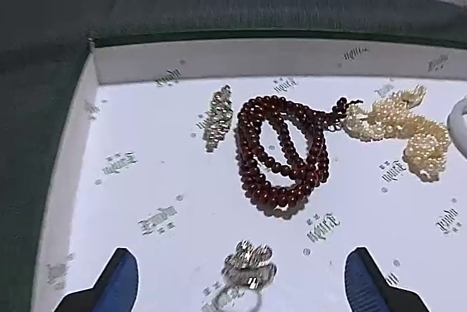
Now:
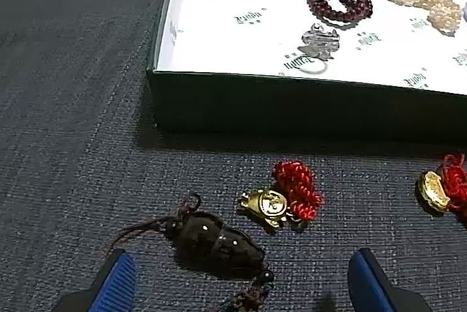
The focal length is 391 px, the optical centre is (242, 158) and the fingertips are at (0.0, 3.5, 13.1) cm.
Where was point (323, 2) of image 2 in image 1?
[259, 177]
